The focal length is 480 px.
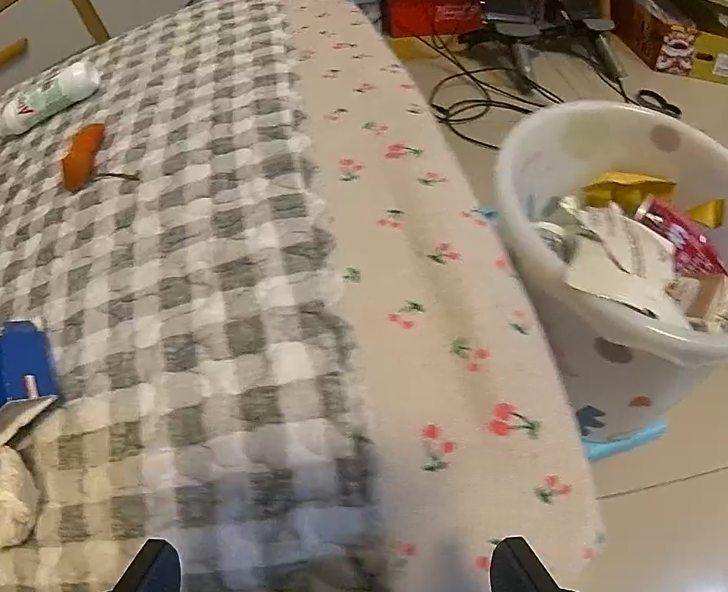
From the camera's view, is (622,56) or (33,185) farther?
(622,56)

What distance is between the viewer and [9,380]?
0.518ft

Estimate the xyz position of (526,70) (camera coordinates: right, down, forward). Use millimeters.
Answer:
(303, -444, 804)

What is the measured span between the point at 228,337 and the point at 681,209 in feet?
1.077

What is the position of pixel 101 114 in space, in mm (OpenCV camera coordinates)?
(-218, -172, 351)

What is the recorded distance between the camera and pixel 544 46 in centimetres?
92.0

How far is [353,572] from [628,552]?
0.424 metres

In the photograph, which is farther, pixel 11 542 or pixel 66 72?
pixel 66 72

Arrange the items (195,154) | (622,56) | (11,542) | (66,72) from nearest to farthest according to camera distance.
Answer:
(11,542)
(195,154)
(66,72)
(622,56)

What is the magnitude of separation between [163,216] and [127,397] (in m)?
0.111

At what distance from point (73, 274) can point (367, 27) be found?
30.4 centimetres

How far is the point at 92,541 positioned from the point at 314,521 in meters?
0.097

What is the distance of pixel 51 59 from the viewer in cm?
78.2

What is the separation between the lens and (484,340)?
0.624 ft

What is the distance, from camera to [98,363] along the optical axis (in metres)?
0.204

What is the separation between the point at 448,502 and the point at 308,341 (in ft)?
0.277

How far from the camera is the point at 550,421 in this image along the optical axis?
16.9 centimetres

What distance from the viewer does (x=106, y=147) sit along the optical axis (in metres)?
0.314

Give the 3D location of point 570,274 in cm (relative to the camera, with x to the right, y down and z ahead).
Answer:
(9.5, -1.4, 20.9)

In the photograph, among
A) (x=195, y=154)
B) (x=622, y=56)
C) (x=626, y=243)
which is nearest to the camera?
(x=626, y=243)

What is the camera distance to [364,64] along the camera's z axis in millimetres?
329

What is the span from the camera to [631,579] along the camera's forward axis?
384mm

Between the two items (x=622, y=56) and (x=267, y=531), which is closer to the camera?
(x=267, y=531)
